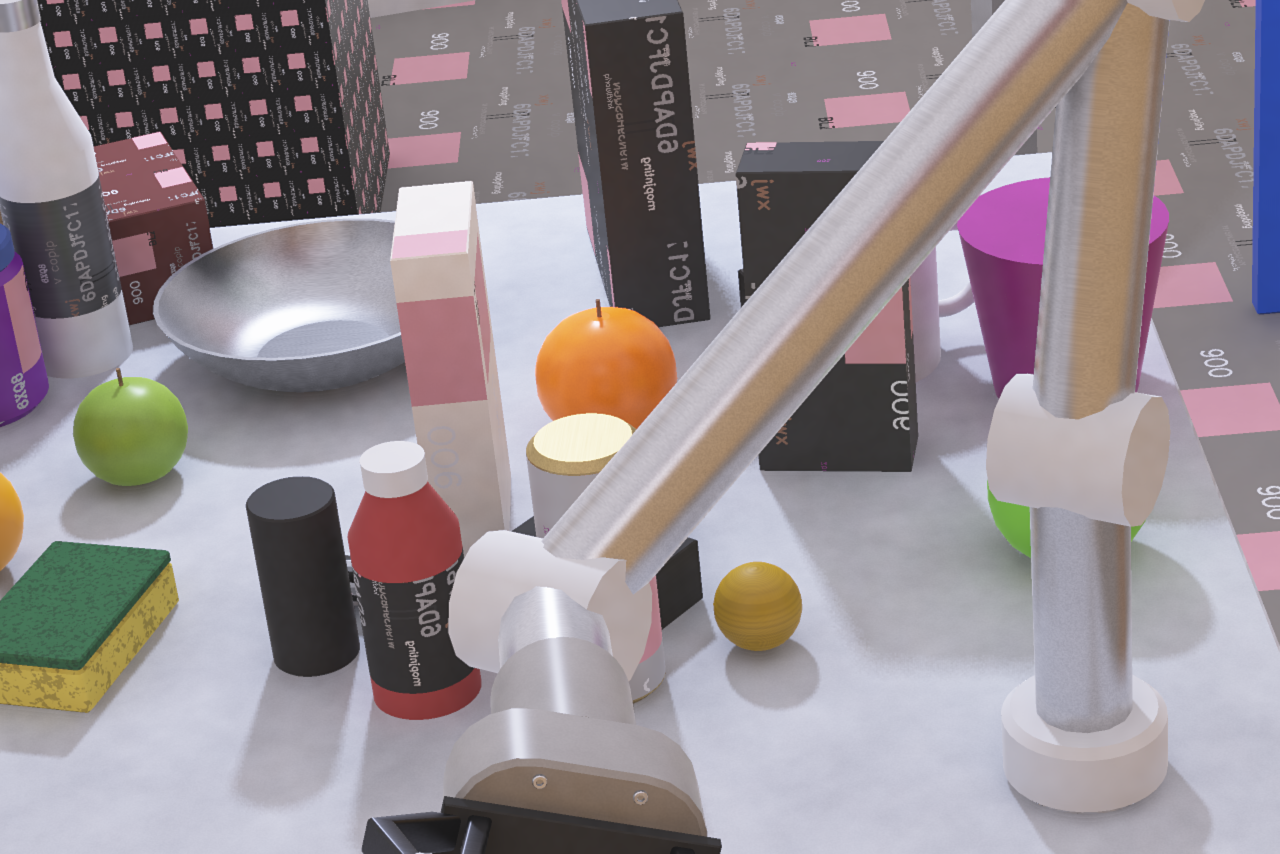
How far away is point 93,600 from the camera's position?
4.600ft

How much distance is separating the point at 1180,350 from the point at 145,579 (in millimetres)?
2295

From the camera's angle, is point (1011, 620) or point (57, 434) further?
point (57, 434)

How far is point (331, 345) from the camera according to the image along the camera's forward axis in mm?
1690

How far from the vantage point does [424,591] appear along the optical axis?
1.307 meters

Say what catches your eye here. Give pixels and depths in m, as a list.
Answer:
- bowl (290, 306): 1.730 m
- ball (757, 606): 1.338 m

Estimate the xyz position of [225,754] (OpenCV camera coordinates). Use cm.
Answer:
(-19.5, 15.4, 132.9)

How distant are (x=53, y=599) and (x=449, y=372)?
22.7 centimetres

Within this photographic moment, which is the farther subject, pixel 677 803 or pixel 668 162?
pixel 668 162

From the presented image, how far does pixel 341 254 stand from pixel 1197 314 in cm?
205.4

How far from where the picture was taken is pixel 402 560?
129.7cm

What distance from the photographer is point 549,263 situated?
1.772 m

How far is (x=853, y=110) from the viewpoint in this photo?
14.057ft

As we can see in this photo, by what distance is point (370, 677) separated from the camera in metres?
1.350

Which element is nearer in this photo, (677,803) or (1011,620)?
(677,803)

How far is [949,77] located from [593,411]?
457 millimetres

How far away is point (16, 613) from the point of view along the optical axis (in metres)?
1.398

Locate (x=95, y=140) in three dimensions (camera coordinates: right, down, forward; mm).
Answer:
(-727, -383, 3781)
